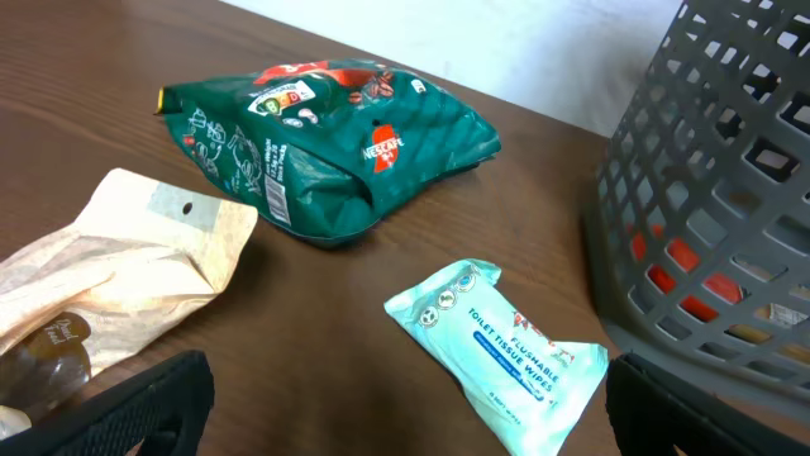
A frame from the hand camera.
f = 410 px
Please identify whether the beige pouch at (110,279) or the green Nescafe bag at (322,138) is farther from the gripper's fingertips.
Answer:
green Nescafe bag
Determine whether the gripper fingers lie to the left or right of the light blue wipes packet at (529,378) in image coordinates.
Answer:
left
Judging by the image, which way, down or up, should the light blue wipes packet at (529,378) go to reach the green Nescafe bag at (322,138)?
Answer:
up
